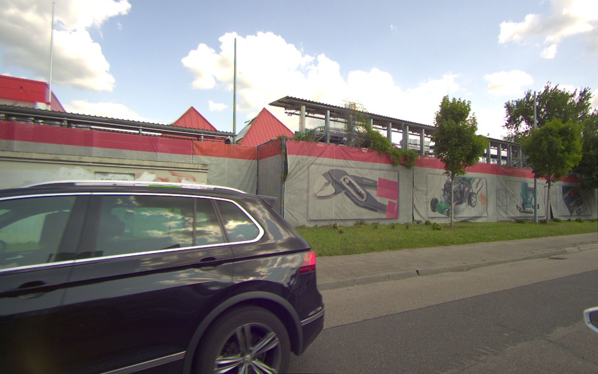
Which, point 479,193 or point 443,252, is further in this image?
point 479,193

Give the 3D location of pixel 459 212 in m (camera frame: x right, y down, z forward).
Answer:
(10.54, 1.47, 20.48)

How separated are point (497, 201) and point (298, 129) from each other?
17.0 meters

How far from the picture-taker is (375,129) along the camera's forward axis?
1675 centimetres

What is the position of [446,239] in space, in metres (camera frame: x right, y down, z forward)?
(5.55, 1.83, 11.71)

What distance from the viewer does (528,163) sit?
820 inches

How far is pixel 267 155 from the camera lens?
1545 cm

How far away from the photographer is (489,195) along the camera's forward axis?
869 inches

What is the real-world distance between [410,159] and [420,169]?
1.32 metres

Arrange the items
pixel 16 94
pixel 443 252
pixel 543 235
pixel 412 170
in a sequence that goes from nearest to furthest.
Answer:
pixel 443 252 < pixel 543 235 < pixel 412 170 < pixel 16 94

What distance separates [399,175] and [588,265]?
1021 cm

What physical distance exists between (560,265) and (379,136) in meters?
10.3

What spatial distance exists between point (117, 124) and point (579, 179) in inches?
1380

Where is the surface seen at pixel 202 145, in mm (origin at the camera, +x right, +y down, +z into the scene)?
(-4946, -2113, 15398)

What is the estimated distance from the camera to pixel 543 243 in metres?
12.0

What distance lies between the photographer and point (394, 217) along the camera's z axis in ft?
57.5

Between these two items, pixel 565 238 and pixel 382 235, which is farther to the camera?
pixel 565 238

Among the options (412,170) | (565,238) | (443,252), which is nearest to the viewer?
(443,252)

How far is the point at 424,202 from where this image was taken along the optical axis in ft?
62.0

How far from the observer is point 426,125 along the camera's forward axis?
66.8 ft

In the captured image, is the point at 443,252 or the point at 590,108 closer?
the point at 443,252

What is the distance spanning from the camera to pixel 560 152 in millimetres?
20727

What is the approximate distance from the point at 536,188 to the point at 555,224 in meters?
7.71
